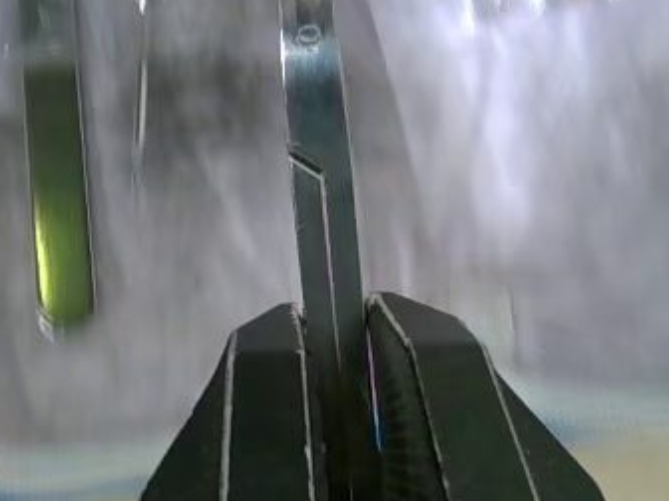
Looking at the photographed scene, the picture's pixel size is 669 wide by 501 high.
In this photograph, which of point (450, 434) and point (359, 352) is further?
point (359, 352)

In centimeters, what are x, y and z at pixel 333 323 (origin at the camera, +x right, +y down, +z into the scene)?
(0.0, 0.9, 10.3)

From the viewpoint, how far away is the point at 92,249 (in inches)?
4.75

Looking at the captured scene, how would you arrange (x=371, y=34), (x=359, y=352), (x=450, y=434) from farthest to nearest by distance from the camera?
1. (x=371, y=34)
2. (x=359, y=352)
3. (x=450, y=434)

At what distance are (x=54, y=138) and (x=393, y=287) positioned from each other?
0.058m

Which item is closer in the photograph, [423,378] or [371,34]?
[423,378]

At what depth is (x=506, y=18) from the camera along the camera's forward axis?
12.9cm

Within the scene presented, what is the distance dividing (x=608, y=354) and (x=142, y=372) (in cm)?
7.6

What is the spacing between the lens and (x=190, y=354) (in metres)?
0.121

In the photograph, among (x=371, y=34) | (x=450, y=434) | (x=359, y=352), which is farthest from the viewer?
(x=371, y=34)

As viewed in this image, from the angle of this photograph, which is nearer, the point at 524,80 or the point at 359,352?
the point at 359,352

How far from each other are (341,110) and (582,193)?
0.042m

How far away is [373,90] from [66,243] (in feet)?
0.176

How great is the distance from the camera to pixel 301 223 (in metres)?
0.113

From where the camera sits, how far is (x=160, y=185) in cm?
12.1

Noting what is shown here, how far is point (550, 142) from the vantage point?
129 mm

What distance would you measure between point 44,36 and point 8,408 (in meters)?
0.060

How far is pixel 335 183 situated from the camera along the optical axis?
4.55 inches

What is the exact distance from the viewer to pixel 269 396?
7.3cm

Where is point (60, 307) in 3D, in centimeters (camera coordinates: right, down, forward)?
(-4.3, 0.9, 12.0)

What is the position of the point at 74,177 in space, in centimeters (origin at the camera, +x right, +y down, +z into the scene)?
(-4.1, -1.2, 12.1)

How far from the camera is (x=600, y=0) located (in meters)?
0.132
